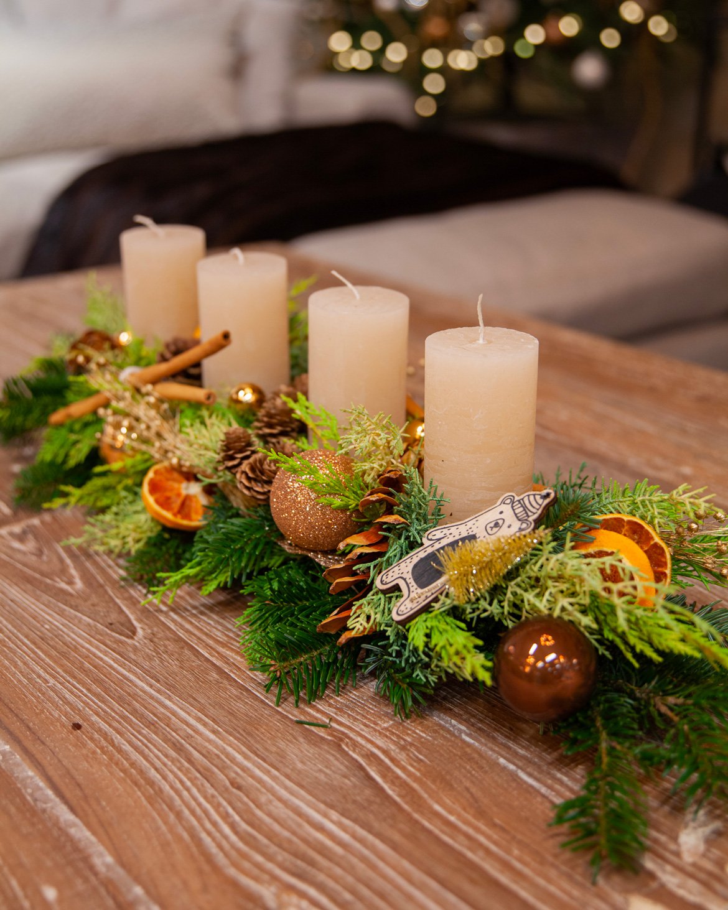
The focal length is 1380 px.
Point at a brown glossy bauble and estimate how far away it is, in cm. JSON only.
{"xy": [545, 669], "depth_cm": 74.4}
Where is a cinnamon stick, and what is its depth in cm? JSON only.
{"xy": [150, 379], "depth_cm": 105.2}
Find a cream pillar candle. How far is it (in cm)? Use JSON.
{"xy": [480, 415], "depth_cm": 82.1}
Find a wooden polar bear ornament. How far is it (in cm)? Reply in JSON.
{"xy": [448, 537], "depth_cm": 80.2}
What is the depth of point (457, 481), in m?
0.844
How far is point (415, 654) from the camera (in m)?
0.803
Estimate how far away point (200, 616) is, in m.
0.905
